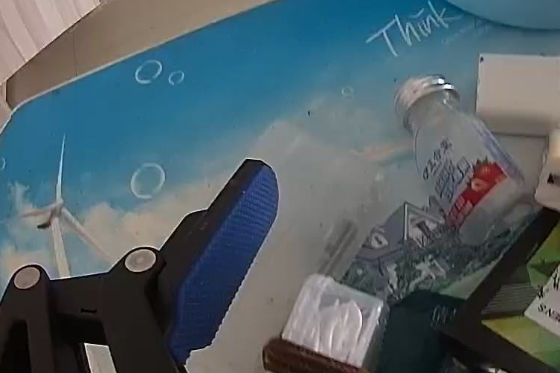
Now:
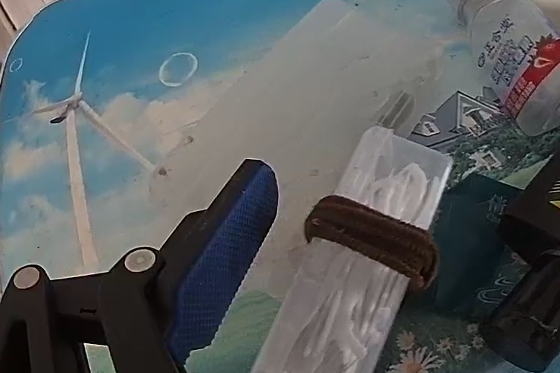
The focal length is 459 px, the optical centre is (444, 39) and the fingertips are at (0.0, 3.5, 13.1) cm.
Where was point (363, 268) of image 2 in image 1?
out of view
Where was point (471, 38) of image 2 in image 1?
[417, 148]
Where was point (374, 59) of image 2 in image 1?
[321, 188]
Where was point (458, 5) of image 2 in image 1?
[403, 116]
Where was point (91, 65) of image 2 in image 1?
[69, 171]
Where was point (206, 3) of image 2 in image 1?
[170, 110]
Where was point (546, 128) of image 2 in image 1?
[489, 236]
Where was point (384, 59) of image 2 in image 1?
[331, 188]
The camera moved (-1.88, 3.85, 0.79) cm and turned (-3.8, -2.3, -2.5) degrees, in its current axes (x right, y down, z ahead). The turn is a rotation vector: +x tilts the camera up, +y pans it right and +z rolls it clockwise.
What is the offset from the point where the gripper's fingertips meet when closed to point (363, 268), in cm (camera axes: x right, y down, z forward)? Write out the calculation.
Same point in image 1: out of view, so can't triangulate
Depth ~ 9.4 cm
Right of the camera ~ -1.8 cm
Down from the camera ~ 5.2 cm
From the fingertips = (right, down, depth) - fingertips = (-1.8, 5.2, 9.4) - (0.0, 3.5, 13.1) = (-1.8, 1.7, -3.7) cm
Between the fingers? maybe
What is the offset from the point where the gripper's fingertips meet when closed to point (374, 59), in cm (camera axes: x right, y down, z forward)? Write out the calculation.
Same point in image 1: (321, 188)
Lens distortion: too large to triangulate
Depth ~ 17.2 cm
Right of the camera = (x - centre x) * depth / focal length = (374 - 444) * 17.2 / 459 = -2.6 cm
Down from the camera = (y - centre y) * depth / focal length = (59 - 39) * 17.2 / 459 = 0.7 cm
From the fingertips = (right, down, depth) - fingertips = (-2.6, 0.7, 17.2) - (0.0, 3.5, 13.1) = (-2.6, -2.8, 4.1) cm
Between the fingers? no
